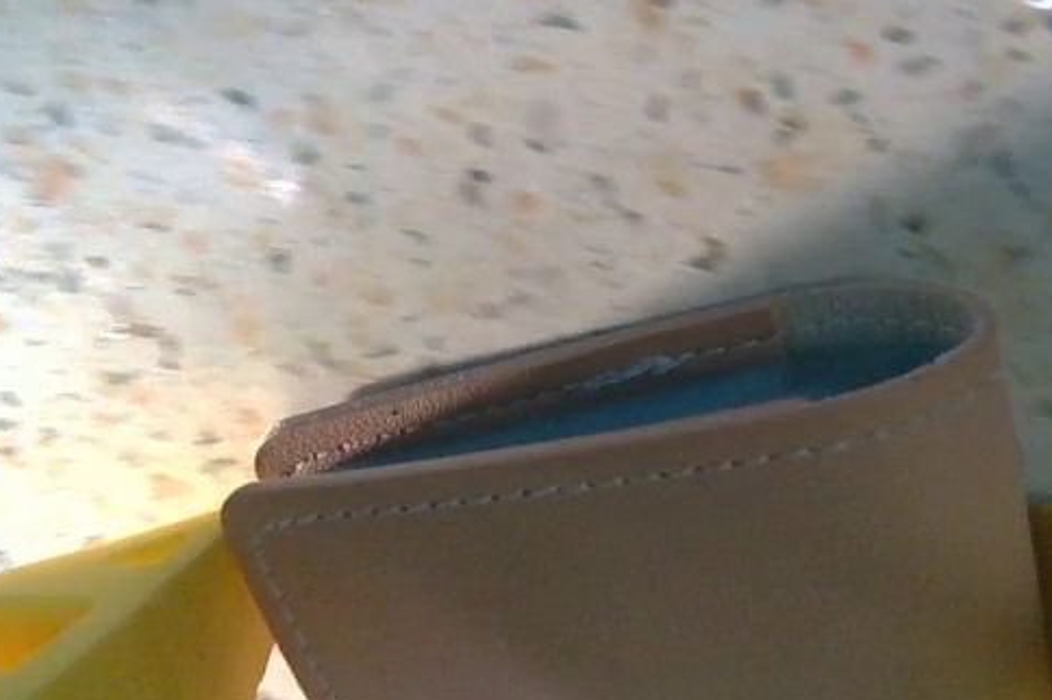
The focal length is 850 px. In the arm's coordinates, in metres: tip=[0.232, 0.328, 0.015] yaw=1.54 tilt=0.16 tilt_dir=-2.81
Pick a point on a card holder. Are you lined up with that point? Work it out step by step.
Card holder: at (724, 525)
Spot straight below the gripper: (646, 550)
Error right in the picture ≈ 0.007 m
Error up in the picture ≈ 0.017 m
Picture right, in the arm's axes = (cos(yaw), sin(yaw)) = (cos(1.54), sin(1.54)) = (0.031, 1.000)
Picture up, in the arm's axes = (-sin(yaw), cos(yaw)) = (-1.000, 0.031)
Move = error right * picture right + error up * picture up = 0.007 * (0.031, 1.000) + 0.017 * (-1.000, 0.031) = (-0.017, 0.008) m
Goal = tip + move = (0.232, 0.328) + (-0.017, 0.008) = (0.215, 0.336) m
Distance to move = sqrt((-0.017)^2 + 0.008^2) = 0.019 m
Lined up (within 0.02 m)? 0.019 < 0.02, so yes
